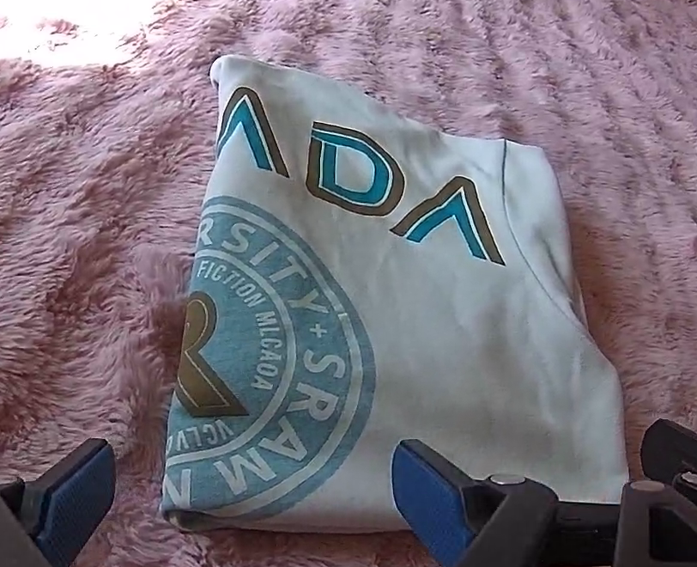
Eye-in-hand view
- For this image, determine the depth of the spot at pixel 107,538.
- ~25.0 centimetres
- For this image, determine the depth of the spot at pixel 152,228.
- ~37.6 centimetres
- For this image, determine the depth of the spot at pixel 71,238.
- ~34.0 centimetres
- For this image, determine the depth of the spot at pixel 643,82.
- ~72.1 centimetres
